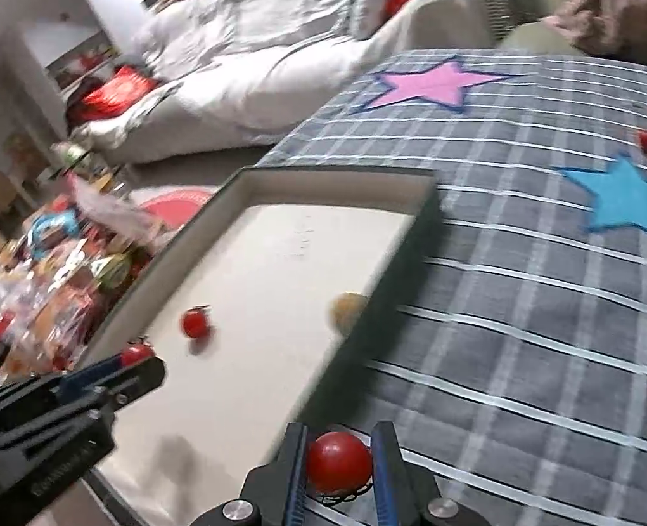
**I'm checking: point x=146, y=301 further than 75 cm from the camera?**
nope

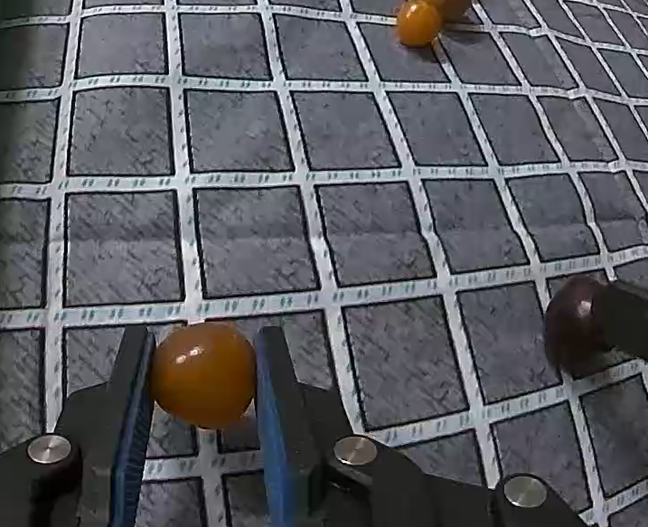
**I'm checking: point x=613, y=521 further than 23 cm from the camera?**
nope

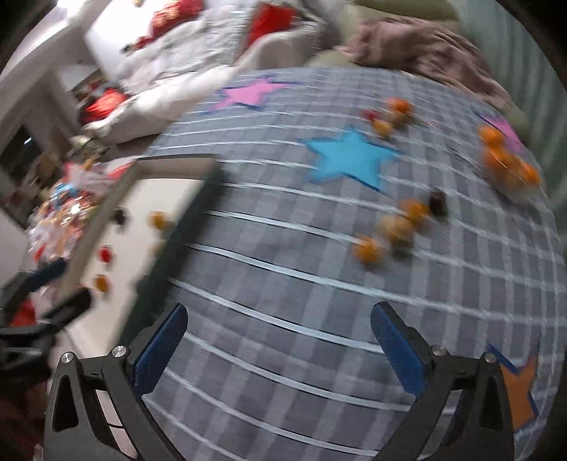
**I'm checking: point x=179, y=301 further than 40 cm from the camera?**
nope

